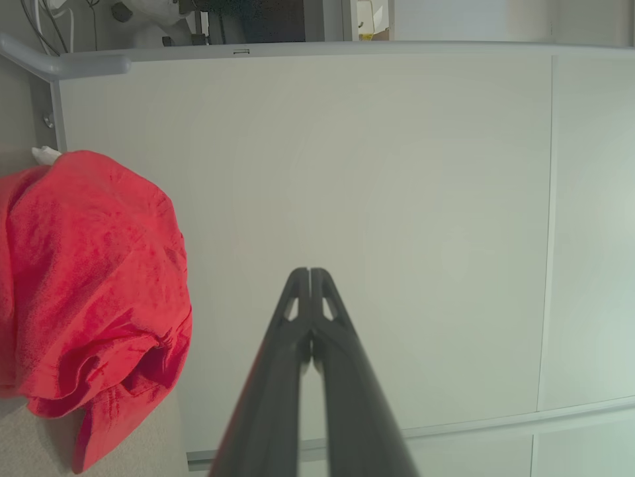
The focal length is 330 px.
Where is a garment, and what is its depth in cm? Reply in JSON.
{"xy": [71, 285], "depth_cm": 19.6}
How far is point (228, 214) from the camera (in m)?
0.740
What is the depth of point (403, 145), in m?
0.730
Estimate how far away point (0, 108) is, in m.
0.577
